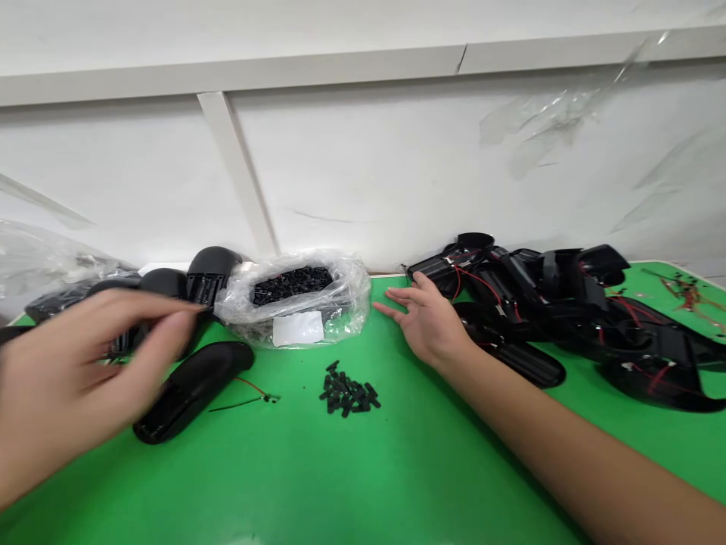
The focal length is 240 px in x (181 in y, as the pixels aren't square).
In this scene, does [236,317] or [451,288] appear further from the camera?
[451,288]

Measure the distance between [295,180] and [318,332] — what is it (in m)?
0.266

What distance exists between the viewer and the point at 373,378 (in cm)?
28.6

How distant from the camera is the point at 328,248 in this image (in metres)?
0.403

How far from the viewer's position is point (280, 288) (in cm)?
36.8

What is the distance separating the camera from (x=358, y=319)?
0.341 metres

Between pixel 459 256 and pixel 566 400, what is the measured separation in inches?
10.04

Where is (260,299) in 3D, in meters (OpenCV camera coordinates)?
(-0.150, 0.052, 0.330)

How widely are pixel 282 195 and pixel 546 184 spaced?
14.78 inches

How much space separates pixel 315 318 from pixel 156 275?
23.1 centimetres

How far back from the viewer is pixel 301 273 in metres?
0.405

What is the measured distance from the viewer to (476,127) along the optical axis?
0.959 ft

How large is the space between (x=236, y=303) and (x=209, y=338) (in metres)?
0.098

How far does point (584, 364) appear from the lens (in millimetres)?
333

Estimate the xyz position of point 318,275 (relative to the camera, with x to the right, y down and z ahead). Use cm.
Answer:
(-7.8, 0.7, 40.2)

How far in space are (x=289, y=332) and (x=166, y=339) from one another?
7.27 inches

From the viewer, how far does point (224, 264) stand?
0.320 metres

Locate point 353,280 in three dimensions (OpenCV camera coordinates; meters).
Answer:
(-0.015, 0.016, 0.342)

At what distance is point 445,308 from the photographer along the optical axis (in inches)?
10.43
